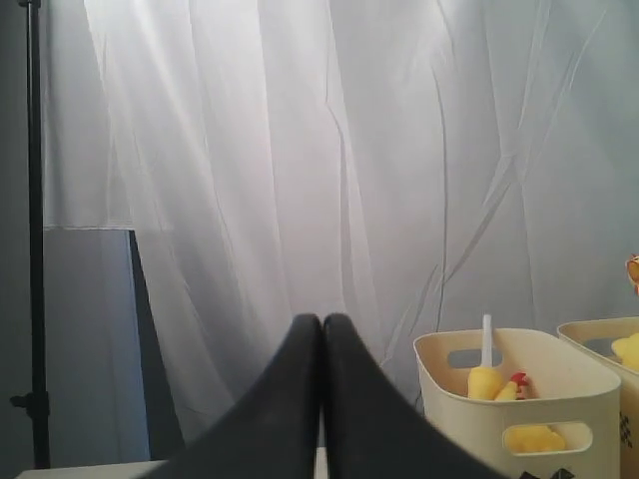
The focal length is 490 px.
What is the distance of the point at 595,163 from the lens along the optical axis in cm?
81.6

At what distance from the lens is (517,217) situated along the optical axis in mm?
819

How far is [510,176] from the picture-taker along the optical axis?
32.10 inches

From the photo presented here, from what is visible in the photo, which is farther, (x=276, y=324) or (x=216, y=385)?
(x=216, y=385)

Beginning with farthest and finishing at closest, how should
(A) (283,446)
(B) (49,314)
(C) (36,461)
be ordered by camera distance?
(B) (49,314) > (C) (36,461) > (A) (283,446)

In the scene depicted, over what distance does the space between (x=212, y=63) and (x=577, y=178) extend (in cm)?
63.7

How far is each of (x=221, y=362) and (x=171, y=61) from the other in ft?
1.811

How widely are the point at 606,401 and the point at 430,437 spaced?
0.465 metres

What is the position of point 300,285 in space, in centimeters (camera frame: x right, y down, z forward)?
(-3.2, 11.9, 84.6)

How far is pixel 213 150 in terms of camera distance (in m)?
0.851

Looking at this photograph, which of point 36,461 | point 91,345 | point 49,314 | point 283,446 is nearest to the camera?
point 283,446

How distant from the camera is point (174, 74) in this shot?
0.844m

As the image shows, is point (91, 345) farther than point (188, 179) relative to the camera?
Yes

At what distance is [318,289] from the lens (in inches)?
33.14

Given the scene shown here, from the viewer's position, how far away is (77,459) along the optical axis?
3.192ft

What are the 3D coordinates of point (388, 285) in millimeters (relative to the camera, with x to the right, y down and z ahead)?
(118, 116, 829)

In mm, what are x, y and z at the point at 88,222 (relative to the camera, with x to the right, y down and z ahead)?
(-424, 9, 910)

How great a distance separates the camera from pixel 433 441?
0.221ft

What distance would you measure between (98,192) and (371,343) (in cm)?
55.9

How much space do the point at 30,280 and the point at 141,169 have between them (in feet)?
0.832

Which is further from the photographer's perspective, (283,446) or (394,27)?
(394,27)

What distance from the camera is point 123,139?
877 mm

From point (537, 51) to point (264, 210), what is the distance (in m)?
0.519
